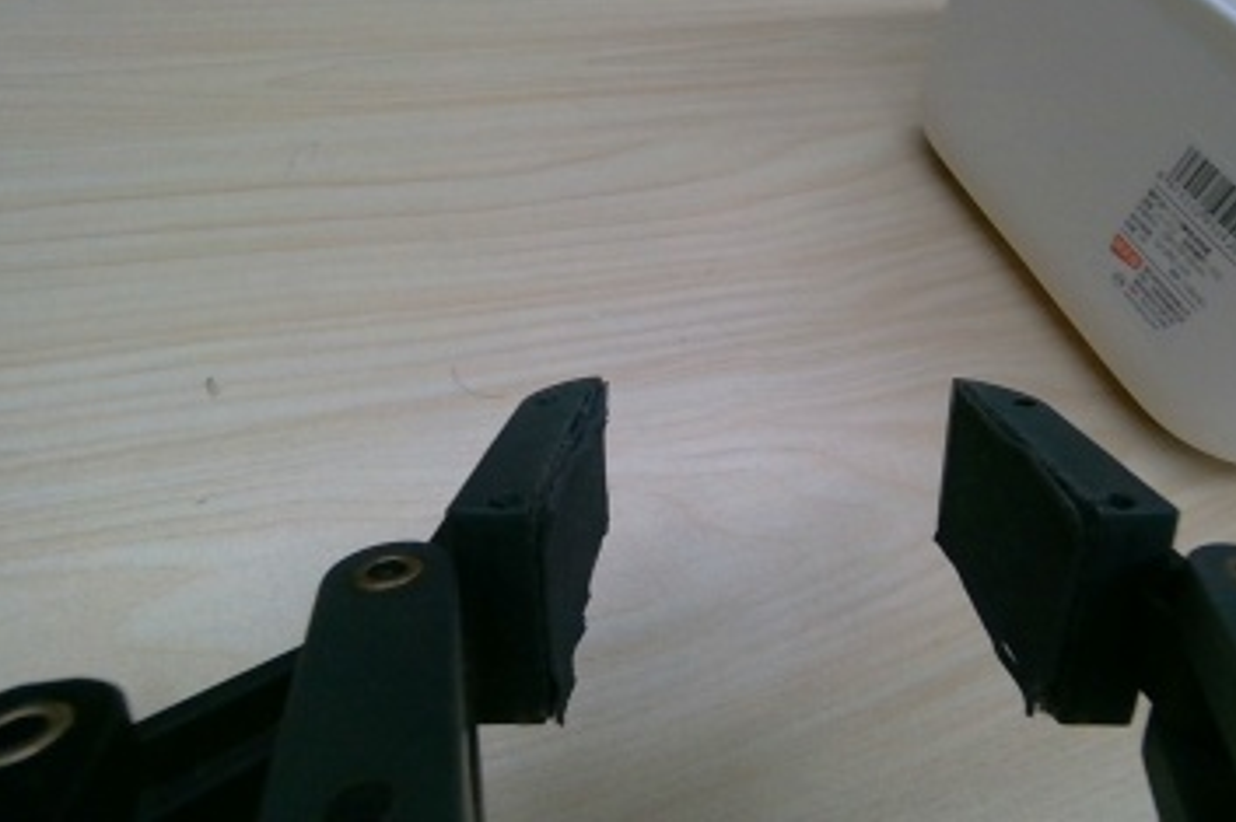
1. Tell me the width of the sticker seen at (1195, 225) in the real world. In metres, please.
Approx. 0.034 metres.
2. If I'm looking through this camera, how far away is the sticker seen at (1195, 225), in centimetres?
Approx. 15.8 centimetres.
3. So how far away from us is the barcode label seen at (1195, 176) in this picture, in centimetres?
Approx. 15.6 centimetres.
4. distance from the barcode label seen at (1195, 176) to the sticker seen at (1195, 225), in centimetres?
Approx. 1.0 centimetres.
